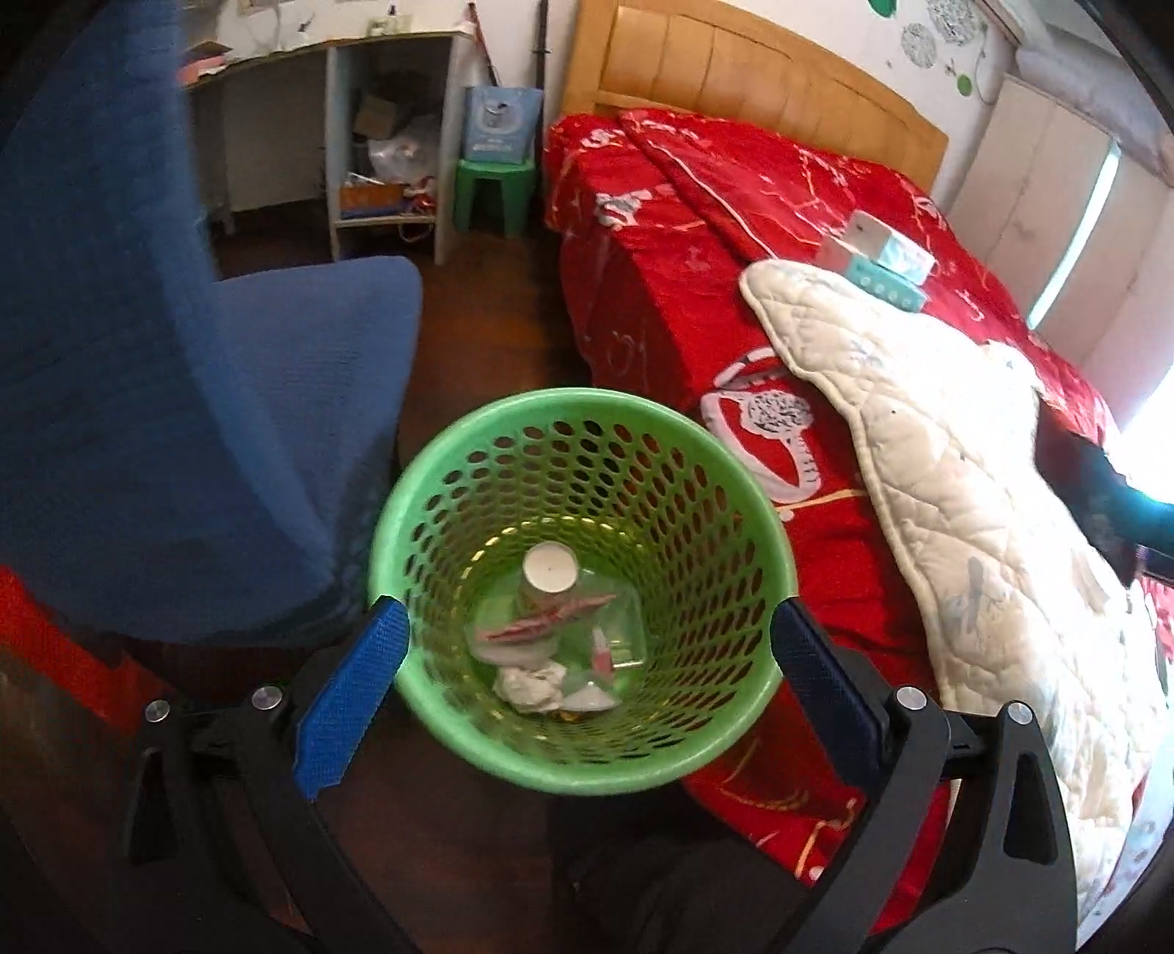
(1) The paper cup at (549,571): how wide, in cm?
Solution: 5.3
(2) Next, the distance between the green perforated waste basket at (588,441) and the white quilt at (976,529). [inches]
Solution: 12.1
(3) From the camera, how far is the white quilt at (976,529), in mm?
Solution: 220
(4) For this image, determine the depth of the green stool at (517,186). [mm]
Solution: 1293
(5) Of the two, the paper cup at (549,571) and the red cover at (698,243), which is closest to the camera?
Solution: paper cup
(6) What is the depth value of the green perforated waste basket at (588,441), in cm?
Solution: 37.1
